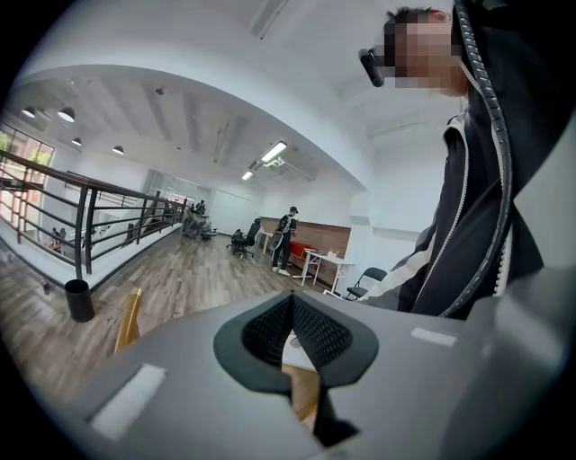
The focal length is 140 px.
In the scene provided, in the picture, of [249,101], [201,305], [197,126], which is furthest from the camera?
[197,126]

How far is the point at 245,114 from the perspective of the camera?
3.903 feet

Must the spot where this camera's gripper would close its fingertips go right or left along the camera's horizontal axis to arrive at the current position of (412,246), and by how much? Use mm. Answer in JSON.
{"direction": "right", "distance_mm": 1890}

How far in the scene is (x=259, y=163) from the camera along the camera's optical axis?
384.9 cm

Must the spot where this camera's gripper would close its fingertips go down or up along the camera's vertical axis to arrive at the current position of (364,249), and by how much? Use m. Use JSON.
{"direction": "down", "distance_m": 0.400}

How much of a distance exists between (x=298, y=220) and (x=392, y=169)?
9.150ft

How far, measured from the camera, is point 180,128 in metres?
3.19

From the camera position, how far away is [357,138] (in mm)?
1958

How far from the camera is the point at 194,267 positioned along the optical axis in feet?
6.75

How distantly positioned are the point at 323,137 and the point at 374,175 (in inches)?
56.73

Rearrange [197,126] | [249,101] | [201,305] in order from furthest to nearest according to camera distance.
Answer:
1. [197,126]
2. [201,305]
3. [249,101]

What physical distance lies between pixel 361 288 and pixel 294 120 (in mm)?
2548

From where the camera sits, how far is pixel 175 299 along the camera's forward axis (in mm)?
1099

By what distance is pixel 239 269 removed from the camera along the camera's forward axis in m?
2.63

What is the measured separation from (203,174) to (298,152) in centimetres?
438.6

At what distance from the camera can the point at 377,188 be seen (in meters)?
2.22

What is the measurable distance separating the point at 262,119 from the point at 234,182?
481.0cm

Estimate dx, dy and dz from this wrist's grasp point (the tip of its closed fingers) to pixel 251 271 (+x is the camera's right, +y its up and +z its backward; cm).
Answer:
(-81.4, -95.4, -262.1)

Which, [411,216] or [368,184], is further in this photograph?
[368,184]

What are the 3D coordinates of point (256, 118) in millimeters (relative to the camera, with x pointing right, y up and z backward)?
(-349, 1145, -1211)

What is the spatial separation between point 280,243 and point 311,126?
2.40 m

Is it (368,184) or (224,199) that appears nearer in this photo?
(368,184)

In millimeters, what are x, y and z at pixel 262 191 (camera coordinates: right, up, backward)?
(-1211, 1468, -5886)

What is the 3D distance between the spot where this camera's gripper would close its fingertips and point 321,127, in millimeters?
1994

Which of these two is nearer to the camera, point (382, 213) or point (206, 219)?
point (382, 213)

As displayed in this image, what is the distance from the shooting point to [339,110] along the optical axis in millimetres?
1690

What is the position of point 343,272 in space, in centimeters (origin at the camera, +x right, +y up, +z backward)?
(98.5, -88.4, -230.3)
